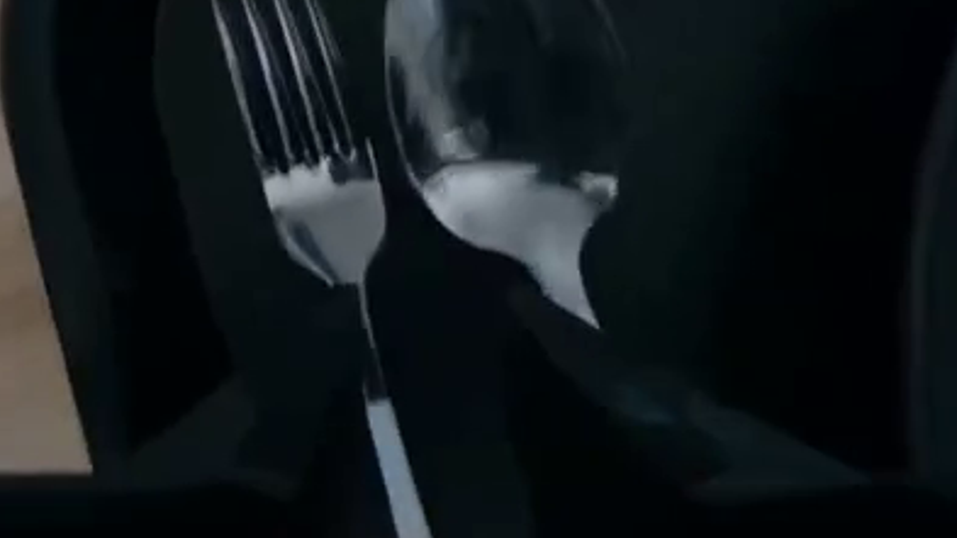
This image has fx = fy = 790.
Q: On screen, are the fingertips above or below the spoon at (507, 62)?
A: Below
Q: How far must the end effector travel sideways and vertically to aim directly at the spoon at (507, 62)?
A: 0.6 in to the right, 1.1 in up
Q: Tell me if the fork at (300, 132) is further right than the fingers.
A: Nope
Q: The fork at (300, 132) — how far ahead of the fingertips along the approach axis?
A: Roughly 2.0 in
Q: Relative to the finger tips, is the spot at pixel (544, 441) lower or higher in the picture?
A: Lower
